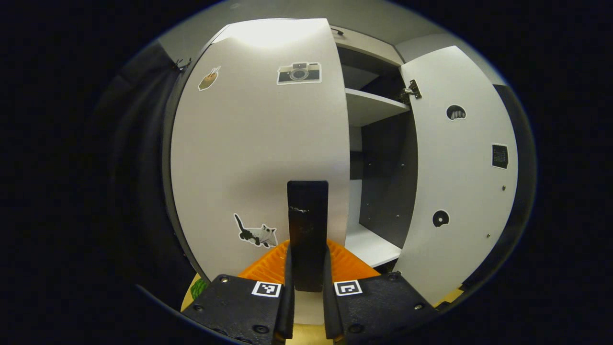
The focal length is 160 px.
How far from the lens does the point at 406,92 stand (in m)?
0.253

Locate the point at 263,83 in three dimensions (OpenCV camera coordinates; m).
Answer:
(-0.050, -0.122, 0.145)

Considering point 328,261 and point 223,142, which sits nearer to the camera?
point 328,261

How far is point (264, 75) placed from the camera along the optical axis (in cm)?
14.4

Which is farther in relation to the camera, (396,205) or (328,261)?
(396,205)

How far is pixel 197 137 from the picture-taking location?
0.170 m

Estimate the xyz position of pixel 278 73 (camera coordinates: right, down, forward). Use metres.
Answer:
(-0.033, -0.136, 0.142)

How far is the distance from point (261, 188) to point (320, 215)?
0.076 metres

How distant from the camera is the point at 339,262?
0.097m

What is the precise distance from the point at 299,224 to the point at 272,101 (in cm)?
14.0

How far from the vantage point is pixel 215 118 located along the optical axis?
6.06 inches

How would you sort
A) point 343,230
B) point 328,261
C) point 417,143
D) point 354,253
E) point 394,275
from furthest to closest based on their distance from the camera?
point 354,253 → point 417,143 → point 343,230 → point 328,261 → point 394,275

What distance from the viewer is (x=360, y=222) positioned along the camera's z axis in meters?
0.568

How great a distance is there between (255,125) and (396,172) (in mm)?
377

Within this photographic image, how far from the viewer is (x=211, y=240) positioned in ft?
0.554

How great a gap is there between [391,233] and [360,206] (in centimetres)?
20.0

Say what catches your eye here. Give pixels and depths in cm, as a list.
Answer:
- black upright handle [307, 210]: 10.7 cm

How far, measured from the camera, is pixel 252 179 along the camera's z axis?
0.507ft
